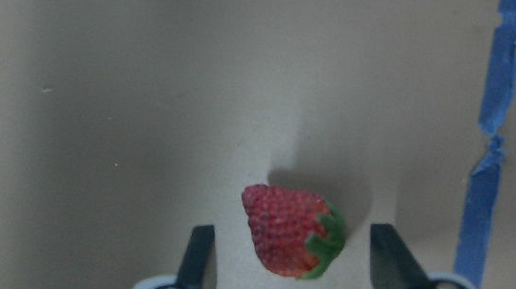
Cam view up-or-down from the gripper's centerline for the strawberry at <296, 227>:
up
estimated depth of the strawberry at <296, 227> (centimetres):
15
